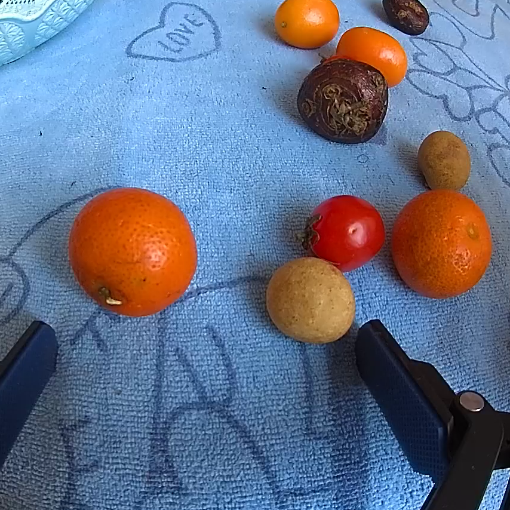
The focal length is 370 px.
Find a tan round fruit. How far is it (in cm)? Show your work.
Position in the image: (309, 295)
Opposite edges: (310, 257), (310, 343)
Apparent span = 343 - 257 = 86 px
Actual span ~ 2.5 cm
Depth = focal length * actual span / apparent span = 370 * 2.5 / 86 = 10.8 cm
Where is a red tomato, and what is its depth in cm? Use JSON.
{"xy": [345, 228], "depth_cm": 11.1}
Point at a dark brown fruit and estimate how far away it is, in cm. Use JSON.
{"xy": [342, 99], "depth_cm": 14.3}
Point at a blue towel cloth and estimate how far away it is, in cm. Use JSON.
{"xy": [193, 449], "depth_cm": 9.0}
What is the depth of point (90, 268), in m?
0.10
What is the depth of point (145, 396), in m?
0.10
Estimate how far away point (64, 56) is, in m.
0.21
